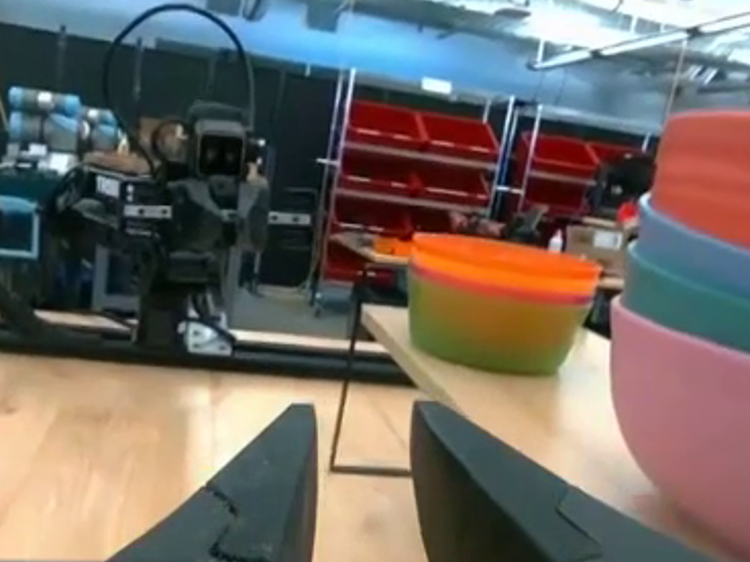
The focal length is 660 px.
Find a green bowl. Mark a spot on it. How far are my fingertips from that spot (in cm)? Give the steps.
Where the fingertips would meet: at (356, 432), depth ~ 10.9 cm
Green bowl: at (500, 332), depth ~ 38.6 cm
Forward = object depth - fingertip depth = 38.6 - 10.9 = 27.7 cm
Right of the fingertips ~ 11.1 cm
Down from the fingertips ~ -1.1 cm
Distance = sqrt(forward**2 + right**2 + down**2) = sqrt(27.7**2 + 11.1**2 + (-1.1)**2) = 29.9 cm
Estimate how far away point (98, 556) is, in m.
0.41
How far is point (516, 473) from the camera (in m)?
0.08
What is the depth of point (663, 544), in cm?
6.2
